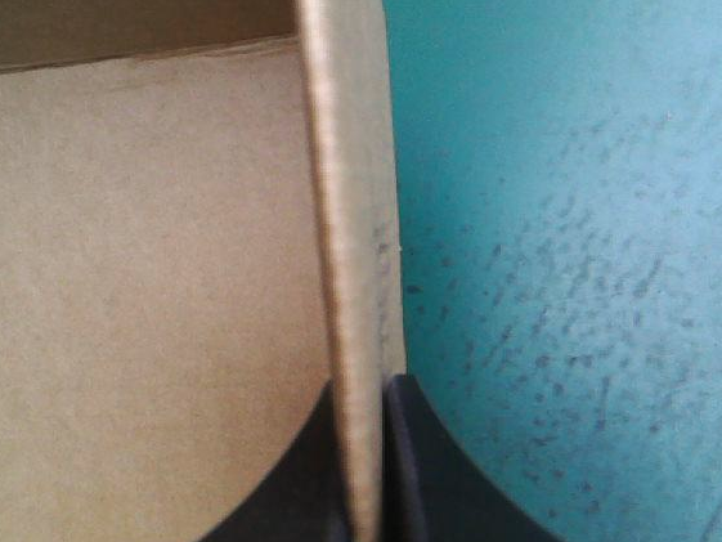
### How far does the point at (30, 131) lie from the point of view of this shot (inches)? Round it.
Around 7in

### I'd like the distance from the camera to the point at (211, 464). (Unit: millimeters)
Around 182mm

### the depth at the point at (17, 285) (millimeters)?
Around 187mm

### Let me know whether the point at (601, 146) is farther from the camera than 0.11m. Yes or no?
Yes

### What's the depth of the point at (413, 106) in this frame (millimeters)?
Around 256mm

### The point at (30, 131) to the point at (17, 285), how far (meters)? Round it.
Around 0.04m

